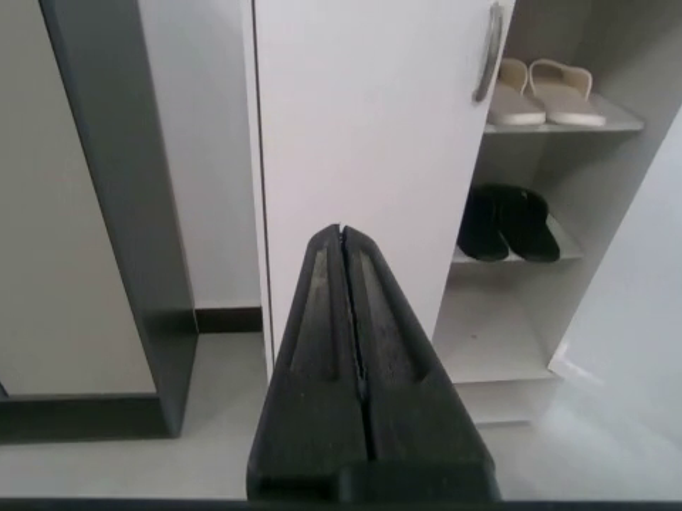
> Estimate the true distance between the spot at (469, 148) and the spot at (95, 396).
742 millimetres.
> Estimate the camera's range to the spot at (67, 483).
816 millimetres.
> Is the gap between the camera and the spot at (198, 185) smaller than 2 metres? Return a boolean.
True
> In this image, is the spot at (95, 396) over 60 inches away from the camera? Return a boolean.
False
